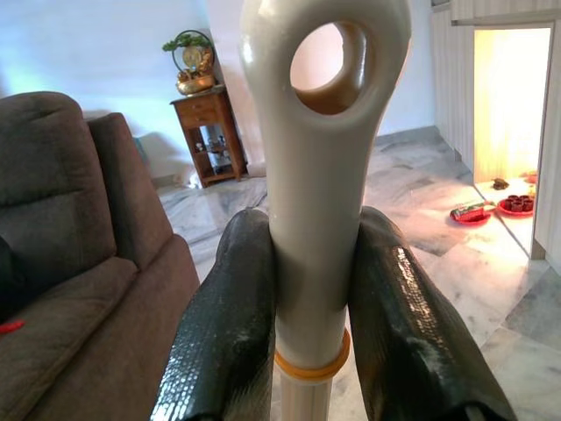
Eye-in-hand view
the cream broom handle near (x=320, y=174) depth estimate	68 millimetres.
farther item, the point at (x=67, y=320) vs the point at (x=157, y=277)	The point at (x=157, y=277).
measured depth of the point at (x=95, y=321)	791 millimetres.
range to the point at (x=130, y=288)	892 millimetres.
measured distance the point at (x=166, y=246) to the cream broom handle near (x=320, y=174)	1070 millimetres.
